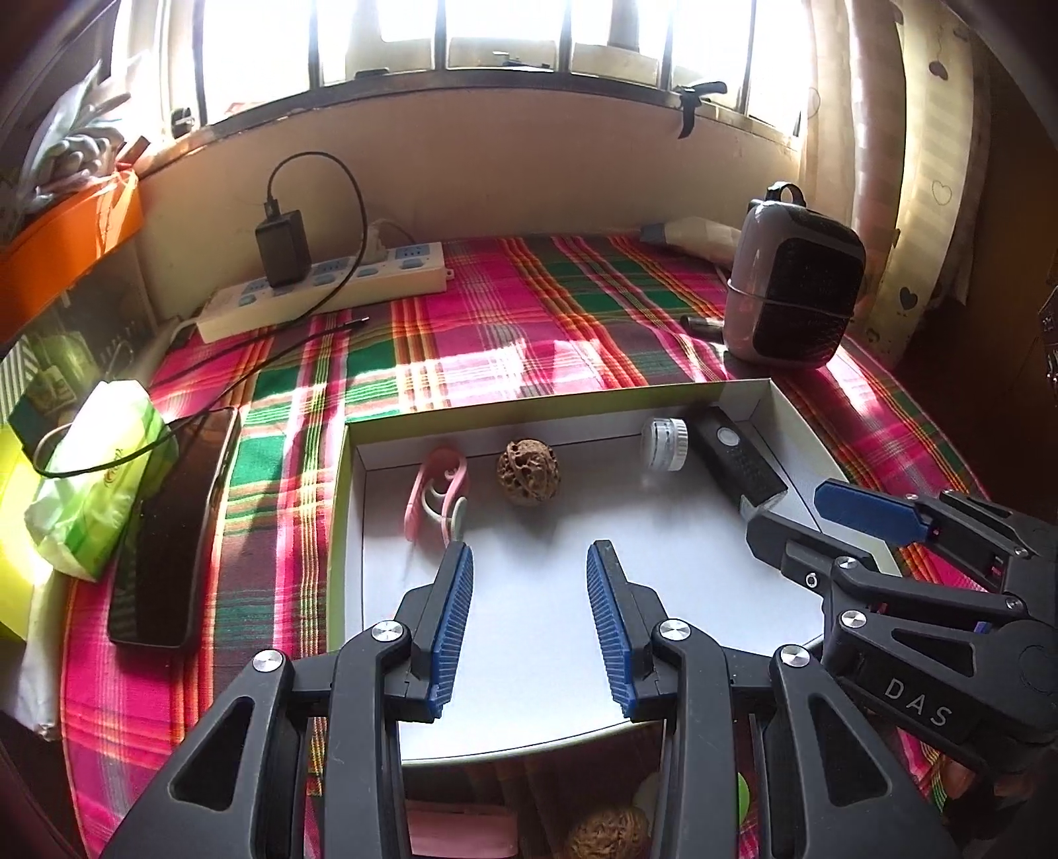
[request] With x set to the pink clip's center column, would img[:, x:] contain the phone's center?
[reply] No.
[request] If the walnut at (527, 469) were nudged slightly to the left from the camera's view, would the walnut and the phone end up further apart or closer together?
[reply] Closer together.
